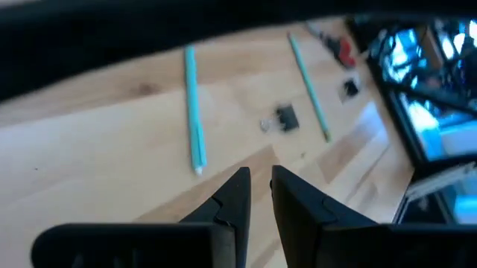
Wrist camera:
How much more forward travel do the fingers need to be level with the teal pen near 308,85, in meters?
about 0.289 m

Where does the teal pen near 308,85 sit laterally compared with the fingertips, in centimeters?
right 9.7 cm

